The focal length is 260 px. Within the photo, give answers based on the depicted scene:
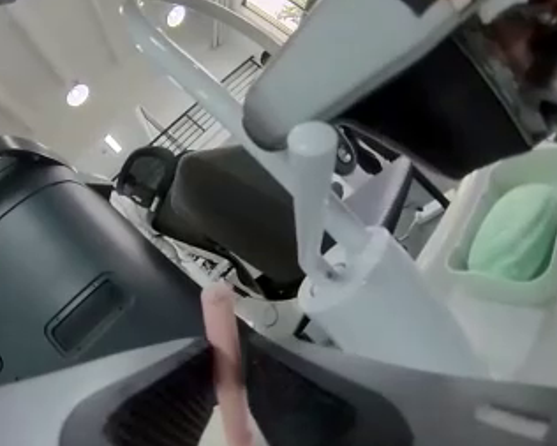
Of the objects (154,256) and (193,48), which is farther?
(193,48)

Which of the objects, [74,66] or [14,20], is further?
[74,66]

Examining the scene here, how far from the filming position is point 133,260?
374 mm

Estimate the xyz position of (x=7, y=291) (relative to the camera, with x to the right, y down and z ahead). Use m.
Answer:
(-0.373, 0.106, 0.250)

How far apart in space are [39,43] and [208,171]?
240.34 inches

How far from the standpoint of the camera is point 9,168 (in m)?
0.298

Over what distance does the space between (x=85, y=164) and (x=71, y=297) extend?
323.43 inches

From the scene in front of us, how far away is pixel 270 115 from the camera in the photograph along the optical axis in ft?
0.298

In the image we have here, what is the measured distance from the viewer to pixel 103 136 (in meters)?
6.464

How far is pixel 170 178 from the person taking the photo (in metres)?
0.867

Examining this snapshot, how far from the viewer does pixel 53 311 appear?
27.3 cm

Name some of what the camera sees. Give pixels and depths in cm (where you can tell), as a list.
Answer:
- pale green soap dish (538, 177)
- dark grey bin (0, 275): 25.1 cm
- toothbrush (219, 335)

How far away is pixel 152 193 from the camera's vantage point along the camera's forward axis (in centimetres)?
88.7

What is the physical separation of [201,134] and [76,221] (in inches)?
253.27

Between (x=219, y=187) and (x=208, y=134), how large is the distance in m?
6.142

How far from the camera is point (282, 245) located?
2.100 ft

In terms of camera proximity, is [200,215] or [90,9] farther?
[90,9]

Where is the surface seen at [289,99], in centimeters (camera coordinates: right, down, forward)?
(0.5, -4.2, 8.7)
